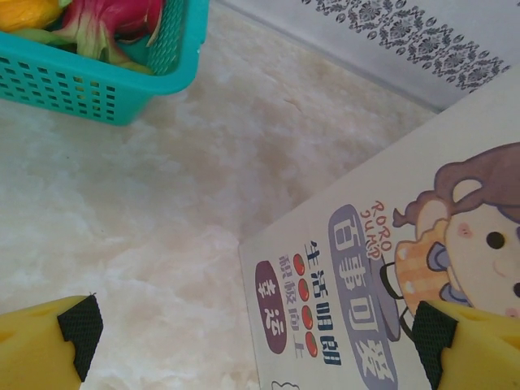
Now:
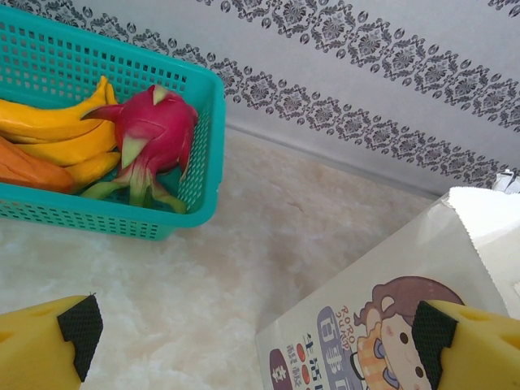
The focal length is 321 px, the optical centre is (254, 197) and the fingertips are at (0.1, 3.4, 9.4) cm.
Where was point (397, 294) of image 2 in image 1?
[491, 174]
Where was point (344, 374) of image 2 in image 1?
[366, 290]
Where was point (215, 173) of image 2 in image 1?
[196, 29]
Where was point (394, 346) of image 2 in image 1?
[471, 253]
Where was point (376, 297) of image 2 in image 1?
[443, 183]
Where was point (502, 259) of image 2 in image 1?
out of view
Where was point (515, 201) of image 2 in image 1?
out of view
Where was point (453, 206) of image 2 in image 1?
out of view
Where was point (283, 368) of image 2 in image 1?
[272, 282]
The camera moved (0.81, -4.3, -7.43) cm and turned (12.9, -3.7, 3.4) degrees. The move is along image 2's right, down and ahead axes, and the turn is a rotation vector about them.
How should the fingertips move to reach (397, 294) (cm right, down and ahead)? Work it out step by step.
In image 1: (491, 174)
Lens distortion: small
Corrected for the turn = (491, 174) rotated by (-12.9, 3.7, -3.4) degrees = (526, 232)
Shift in x = 526 - 397 = 129 px
Pixels from centre = 526 - 254 = 272 px
Depth = (focal length * move right - pixels from centre * move ahead) / shift = (321 * 0.81 - 272 * (-7.43)) / 129 = (260.01 - (-2020.96)) / 129 = 2280.97 / 129 = 17.7 cm
Right of the camera = (x - centre x) * depth / focal length = (397 - 254) * 17.7 / 321 = 7.9 cm
Down from the camera = (y - centre y) * depth / focal length = (294 - 197) * 17.7 / 321 = 5.3 cm
From the fingertips = (right, down, depth) - fingertips = (7.9, 5.3, 17.7) - (0.1, 3.4, 9.4) = (7.8, 1.9, 8.3) cm
Would the fingertips close on that exact spot? no
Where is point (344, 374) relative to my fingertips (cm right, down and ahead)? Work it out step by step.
In image 1: (366, 290)
Lens distortion: small
Corrected for the turn = (366, 290) rotated by (-12.9, 3.7, -3.4) degrees = (411, 371)
Shift in x = 411 - 344 = 67 px
Pixels from centre = 411 - 254 = 157 px
Depth = (focal length * move right - pixels from centre * move ahead) / shift = (321 * 0.81 - 157 * (-7.43)) / 67 = (260.01 - (-1166.51)) / 67 = 1426.52 / 67 = 21.3 cm
Right of the camera ~ 6.0 cm
Down from the camera ~ 11.9 cm
From the fingertips = (right, down, depth) - fingertips = (6.0, 11.9, 21.3) - (0.1, 3.4, 9.4) = (5.9, 8.5, 11.9) cm
Would the fingertips close on that exact spot? no
